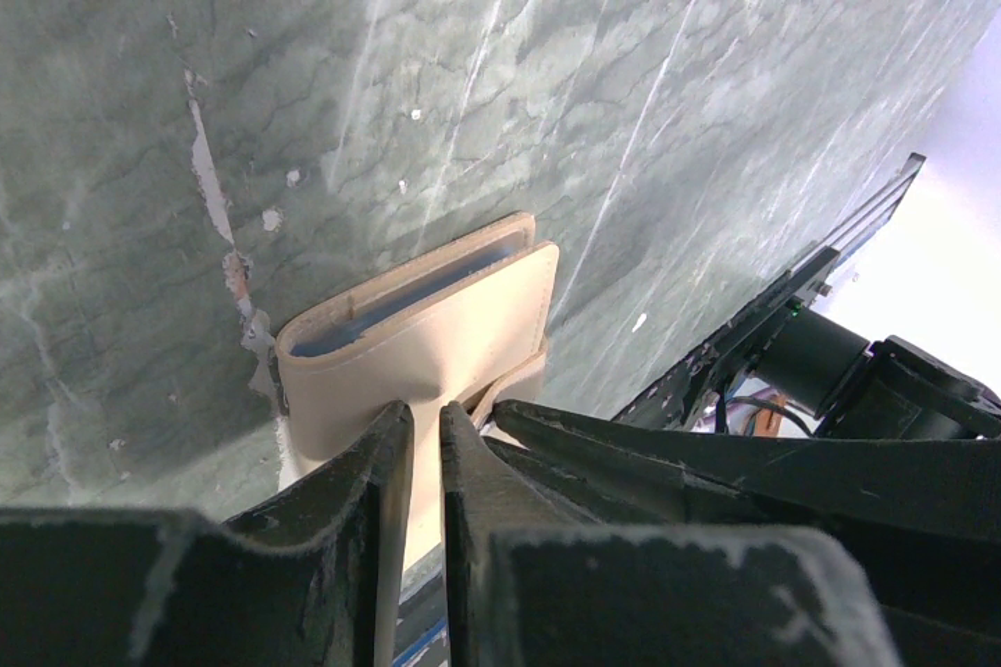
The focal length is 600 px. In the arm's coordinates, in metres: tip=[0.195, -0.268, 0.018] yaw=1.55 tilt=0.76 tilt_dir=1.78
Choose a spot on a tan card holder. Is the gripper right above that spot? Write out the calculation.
Tan card holder: at (426, 339)
Going straight down, the gripper lands at: (380, 370)
Offset right in the image ~ 0.003 m
Offset up in the image ~ 0.020 m
Image right, in the arm's axes = (cos(yaw), sin(yaw)) = (cos(1.55), sin(1.55)) = (0.021, 1.000)
Image up, in the arm's axes = (-sin(yaw), cos(yaw)) = (-1.000, 0.021)
Move = offset right * image right + offset up * image up = 0.003 * (0.021, 1.000) + 0.020 * (-1.000, 0.021) = (-0.020, 0.003) m
Goal = tip + move = (0.195, -0.268) + (-0.020, 0.003) = (0.175, -0.265) m
Distance to move = sqrt((-0.020)**2 + 0.003**2) = 0.02022 m
Lined up (within 0.02 m)? 0.02022 >= 0.02, so no
